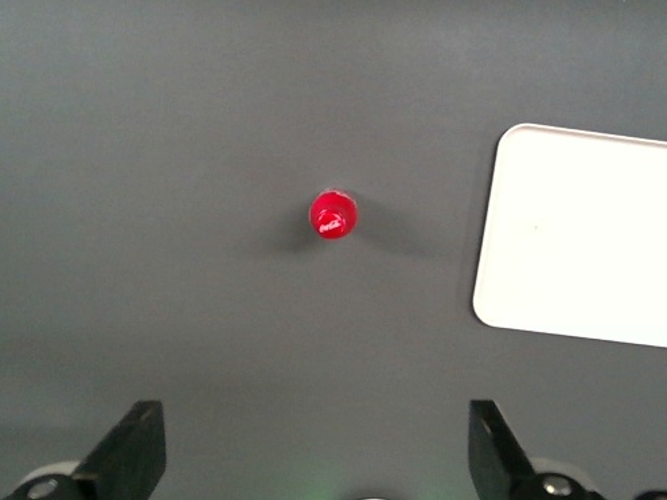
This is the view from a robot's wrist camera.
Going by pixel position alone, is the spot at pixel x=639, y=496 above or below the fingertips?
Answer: Below.
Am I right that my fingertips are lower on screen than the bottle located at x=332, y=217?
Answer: Yes.
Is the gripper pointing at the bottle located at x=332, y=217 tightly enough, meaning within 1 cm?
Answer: No.
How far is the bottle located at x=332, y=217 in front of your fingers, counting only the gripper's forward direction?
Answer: 0.343 m.
